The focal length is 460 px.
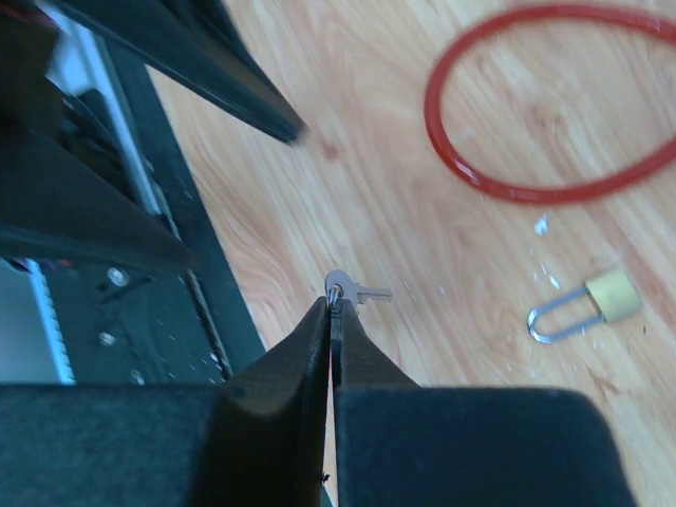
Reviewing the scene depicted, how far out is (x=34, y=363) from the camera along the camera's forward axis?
385 millimetres

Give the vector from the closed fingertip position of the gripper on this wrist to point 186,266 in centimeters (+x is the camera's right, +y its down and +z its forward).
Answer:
(-5.5, -1.4, 1.9)

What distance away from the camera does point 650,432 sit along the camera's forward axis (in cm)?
28.5

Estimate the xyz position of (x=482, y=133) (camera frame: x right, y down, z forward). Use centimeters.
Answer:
(11.3, -9.4, 35.0)

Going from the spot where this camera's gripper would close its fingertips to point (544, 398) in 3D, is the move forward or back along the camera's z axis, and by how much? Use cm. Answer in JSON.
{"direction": "back", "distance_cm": 11.6}

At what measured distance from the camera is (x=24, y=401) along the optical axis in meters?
0.04

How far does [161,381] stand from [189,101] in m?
0.24

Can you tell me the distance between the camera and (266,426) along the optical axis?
4.6 cm

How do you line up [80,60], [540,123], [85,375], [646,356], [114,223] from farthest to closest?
[80,60], [85,375], [540,123], [646,356], [114,223]

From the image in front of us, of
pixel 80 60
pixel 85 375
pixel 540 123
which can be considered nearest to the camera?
pixel 540 123

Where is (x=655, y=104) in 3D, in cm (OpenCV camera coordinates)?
(23.6, -11.1, 32.7)

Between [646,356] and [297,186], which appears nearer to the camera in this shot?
[646,356]

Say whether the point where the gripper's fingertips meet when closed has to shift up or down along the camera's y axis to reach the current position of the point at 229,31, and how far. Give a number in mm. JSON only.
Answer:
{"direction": "up", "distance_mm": 86}

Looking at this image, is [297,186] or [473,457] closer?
[473,457]

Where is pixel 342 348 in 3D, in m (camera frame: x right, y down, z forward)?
(0.001, 0.021, 0.101)

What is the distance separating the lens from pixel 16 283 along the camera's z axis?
1.331 feet

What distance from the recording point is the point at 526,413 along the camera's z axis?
33mm

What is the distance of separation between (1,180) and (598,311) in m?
0.33

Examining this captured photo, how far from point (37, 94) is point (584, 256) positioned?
1.063 ft

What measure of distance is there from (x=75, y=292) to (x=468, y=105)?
361mm

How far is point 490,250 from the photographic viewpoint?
0.33 meters

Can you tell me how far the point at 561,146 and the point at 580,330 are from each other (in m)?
0.14

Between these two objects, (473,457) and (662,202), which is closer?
(473,457)

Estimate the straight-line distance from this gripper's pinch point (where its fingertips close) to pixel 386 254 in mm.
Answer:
201

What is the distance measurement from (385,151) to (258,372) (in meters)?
0.30

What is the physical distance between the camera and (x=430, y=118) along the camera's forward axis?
35.2 centimetres

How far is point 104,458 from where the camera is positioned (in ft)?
0.10
